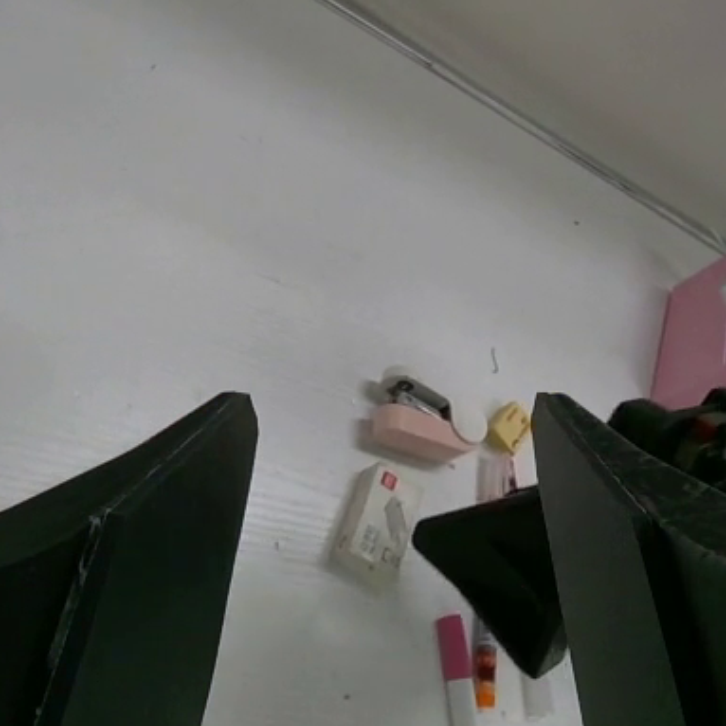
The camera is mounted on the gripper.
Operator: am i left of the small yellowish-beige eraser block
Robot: yes
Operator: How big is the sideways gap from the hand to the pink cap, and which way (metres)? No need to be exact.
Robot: 0.02 m right
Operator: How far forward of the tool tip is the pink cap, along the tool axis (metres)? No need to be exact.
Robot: approx. 0.03 m
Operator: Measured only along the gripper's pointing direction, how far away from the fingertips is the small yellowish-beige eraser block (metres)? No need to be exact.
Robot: approx. 0.16 m
